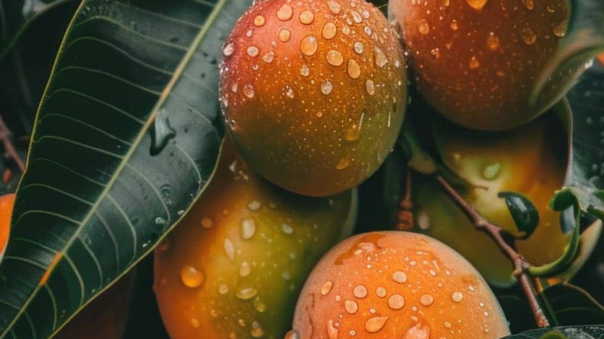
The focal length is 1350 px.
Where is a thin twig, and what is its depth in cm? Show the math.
Pixel: (503, 247)
Edges: (438, 173), (550, 324)
Size in the image = √((550 - 438)² + (324 - 173)²) = 188 px
Physical size ≈ 6.1 cm
Distance = focal length × physical size / size in the image = 1350 × 6.1 / 188 = 43.8 cm
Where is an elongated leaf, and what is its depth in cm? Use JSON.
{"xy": [116, 137], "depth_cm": 44.8}
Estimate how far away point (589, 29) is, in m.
0.351
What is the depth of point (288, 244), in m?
0.453
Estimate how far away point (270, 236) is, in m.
0.451
